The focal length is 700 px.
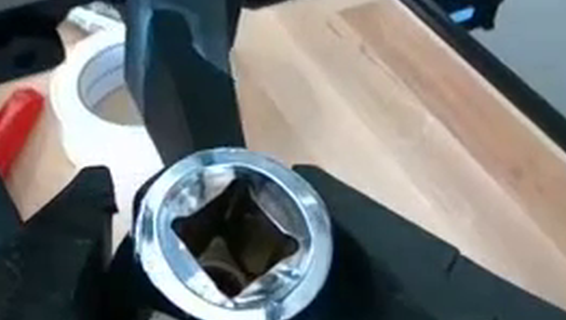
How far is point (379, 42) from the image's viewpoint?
526 millimetres

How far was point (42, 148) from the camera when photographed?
43.8cm

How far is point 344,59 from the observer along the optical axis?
51.3 centimetres

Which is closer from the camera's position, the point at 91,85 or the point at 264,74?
the point at 91,85

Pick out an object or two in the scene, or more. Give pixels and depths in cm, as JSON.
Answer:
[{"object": "chrome socket", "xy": [230, 245], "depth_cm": 8.6}]

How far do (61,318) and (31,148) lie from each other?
1.325 ft

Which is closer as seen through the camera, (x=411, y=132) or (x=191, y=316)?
(x=191, y=316)

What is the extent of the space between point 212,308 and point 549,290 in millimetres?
361

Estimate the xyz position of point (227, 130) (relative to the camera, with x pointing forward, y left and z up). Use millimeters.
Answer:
(125, 10, 5)

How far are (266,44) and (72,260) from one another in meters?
0.459

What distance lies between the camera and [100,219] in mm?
84

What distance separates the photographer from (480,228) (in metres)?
0.424

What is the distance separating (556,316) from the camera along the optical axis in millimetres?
71

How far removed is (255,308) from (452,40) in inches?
19.07

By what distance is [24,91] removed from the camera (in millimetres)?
457

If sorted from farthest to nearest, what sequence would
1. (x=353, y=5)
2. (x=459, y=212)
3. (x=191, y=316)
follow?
(x=353, y=5) → (x=459, y=212) → (x=191, y=316)

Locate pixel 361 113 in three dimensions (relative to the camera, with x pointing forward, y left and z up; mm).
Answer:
(478, -50, 32)

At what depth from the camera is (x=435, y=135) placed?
1.536ft
